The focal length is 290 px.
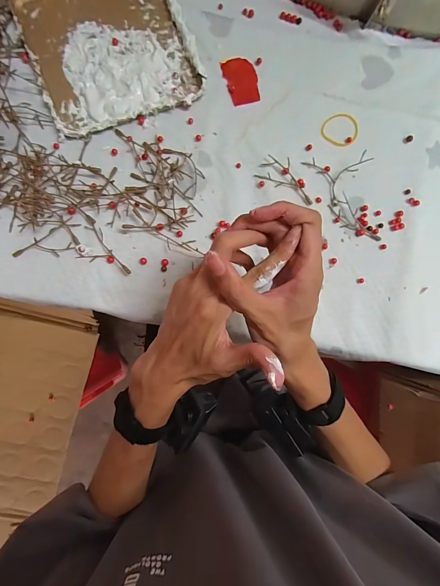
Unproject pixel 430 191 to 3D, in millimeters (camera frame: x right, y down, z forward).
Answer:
(291, -140, 401)

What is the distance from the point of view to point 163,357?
10.11 inches

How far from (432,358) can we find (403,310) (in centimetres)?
8.0

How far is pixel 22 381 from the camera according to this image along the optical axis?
0.572 metres

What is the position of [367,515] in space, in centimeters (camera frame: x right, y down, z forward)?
(12.1, 18.3, 23.9)

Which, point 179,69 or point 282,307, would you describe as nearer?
point 282,307

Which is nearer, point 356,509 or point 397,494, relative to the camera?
point 356,509

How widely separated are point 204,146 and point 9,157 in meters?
0.232

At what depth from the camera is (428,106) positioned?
1.330ft

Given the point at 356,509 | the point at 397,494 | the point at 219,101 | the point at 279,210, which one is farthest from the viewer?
the point at 219,101

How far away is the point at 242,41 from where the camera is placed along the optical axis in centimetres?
38.6

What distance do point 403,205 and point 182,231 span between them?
11.84 inches

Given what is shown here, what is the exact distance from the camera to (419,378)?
0.525 metres

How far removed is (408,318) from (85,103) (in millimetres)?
499

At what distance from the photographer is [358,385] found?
25.31 inches

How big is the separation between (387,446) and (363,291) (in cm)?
34.8

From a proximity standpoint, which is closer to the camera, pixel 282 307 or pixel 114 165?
pixel 282 307

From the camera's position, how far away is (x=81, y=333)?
23.48 inches

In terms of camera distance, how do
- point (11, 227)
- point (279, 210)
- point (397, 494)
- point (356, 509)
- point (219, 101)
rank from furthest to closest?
point (219, 101)
point (11, 227)
point (397, 494)
point (356, 509)
point (279, 210)

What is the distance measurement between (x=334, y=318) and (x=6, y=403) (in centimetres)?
63.0

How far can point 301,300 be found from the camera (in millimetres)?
219

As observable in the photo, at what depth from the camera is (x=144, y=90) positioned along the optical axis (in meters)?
0.359

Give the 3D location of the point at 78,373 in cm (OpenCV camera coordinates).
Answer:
(-29.1, 16.7, 60.0)
